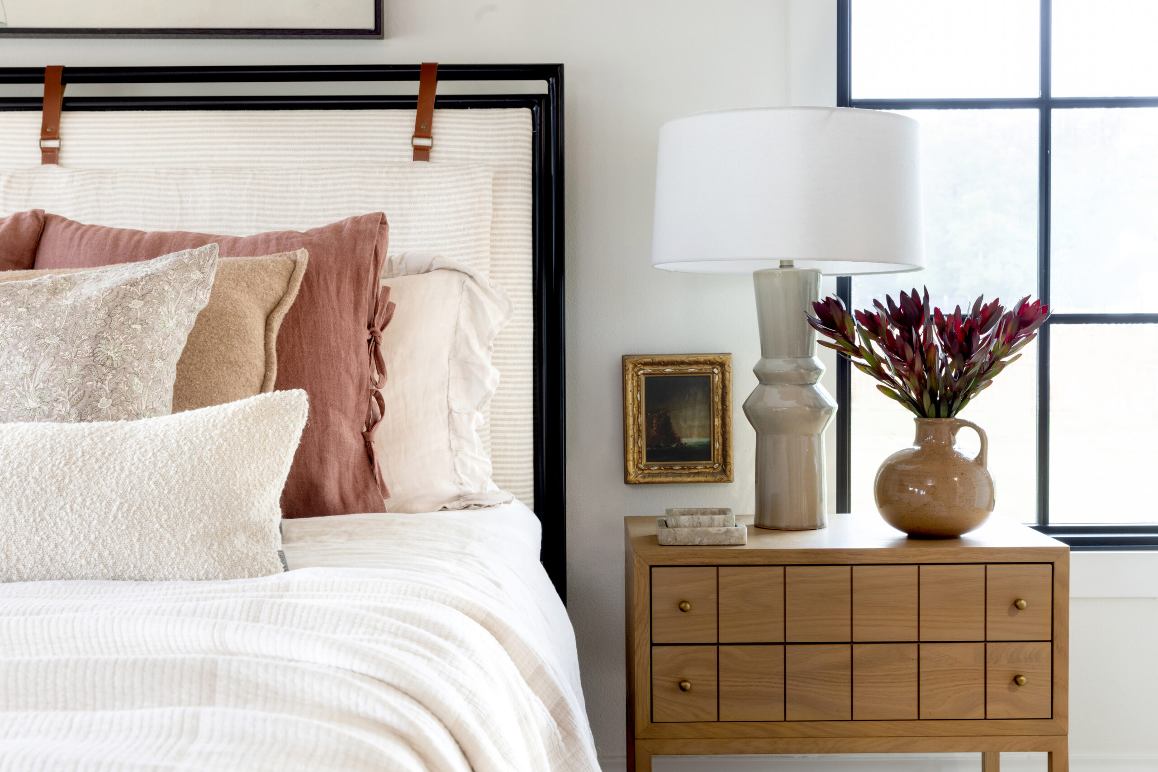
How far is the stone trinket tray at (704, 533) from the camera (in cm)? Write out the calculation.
Endpoints: (657, 526), (745, 526)
Physical size ≈ 15.5 cm
Size in pixels = 745 - 657 = 88 px
Focal length ≈ 830 px
Depth = focal length · physical size / size in pixels = 830 · 15.5 / 88 = 146.2 cm
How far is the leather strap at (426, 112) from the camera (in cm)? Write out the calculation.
Endpoints: (428, 63), (420, 161)
Physical size ≈ 20.8 cm
Size in pixels = √((428 - 420)² + (161 - 63)²) = 98 px
Depth = focal length · physical size / size in pixels = 830 · 20.8 / 98 = 176.2 cm
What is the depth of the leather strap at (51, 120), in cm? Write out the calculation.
Endpoints: (55, 65), (48, 164)
Physical size ≈ 20.8 cm
Size in pixels = √((55 - 48)² + (164 - 65)²) = 99 px
Depth = focal length · physical size / size in pixels = 830 · 20.8 / 99 = 174.4 cm
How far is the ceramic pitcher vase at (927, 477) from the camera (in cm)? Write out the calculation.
Endpoints: (874, 483), (993, 483)
Physical size ≈ 21.1 cm
Size in pixels = 993 - 874 = 119 px
Depth = focal length · physical size / size in pixels = 830 · 21.1 / 119 = 147.2 cm
